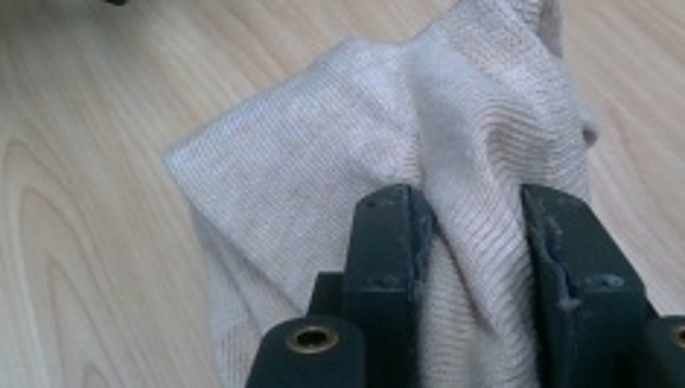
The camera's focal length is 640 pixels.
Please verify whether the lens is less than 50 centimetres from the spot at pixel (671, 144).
yes
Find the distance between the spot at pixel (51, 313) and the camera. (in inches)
10.1
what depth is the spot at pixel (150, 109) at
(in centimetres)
29.4
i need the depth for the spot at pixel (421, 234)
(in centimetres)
9.1
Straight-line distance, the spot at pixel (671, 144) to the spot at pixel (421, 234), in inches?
7.5
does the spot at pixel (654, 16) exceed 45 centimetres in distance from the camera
no
